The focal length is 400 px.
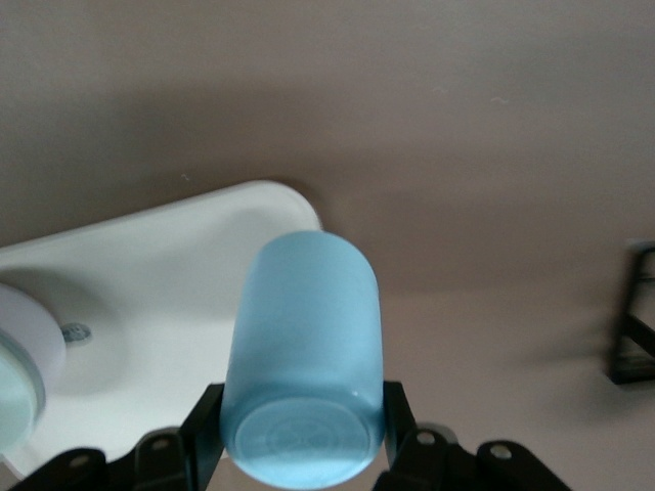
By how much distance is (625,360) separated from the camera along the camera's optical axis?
33.2 centimetres

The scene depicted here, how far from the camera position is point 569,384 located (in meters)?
0.348

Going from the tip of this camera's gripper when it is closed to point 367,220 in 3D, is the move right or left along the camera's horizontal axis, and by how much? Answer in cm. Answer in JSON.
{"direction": "right", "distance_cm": 3.6}

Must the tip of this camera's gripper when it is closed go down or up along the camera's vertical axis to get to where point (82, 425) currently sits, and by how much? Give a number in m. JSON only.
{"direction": "down", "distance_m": 0.085}

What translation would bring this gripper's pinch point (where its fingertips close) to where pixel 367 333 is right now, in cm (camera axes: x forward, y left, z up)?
(-2.0, -2.4, 3.2)

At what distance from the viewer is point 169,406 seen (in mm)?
328

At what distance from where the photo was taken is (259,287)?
0.523 ft

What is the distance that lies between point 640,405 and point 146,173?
1.515 ft

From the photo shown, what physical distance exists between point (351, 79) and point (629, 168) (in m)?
0.199

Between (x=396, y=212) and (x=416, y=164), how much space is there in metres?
0.034

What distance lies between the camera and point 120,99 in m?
0.229

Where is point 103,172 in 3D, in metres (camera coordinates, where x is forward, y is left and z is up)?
(0.246, 0.142, 0.049)

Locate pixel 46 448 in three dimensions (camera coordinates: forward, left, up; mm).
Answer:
(339, 245, -171)

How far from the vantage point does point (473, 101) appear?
24.2cm

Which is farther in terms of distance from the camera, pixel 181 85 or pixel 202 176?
pixel 202 176

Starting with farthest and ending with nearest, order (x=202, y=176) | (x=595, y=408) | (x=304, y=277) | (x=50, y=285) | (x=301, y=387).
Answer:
(x=595, y=408) > (x=50, y=285) > (x=202, y=176) > (x=304, y=277) > (x=301, y=387)

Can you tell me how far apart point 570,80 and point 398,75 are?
10.7cm

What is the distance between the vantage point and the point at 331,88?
0.234m

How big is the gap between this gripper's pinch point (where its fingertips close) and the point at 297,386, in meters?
0.052

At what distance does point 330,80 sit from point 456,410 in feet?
0.970

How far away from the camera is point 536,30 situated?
0.227 meters

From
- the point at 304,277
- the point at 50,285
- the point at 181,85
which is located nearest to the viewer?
the point at 304,277

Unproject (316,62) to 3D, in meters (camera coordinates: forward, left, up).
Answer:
(0.227, 0.008, 0.108)

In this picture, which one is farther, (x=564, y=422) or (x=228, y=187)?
(x=564, y=422)

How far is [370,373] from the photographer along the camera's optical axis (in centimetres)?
13.1

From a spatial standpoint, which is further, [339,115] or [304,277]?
[339,115]
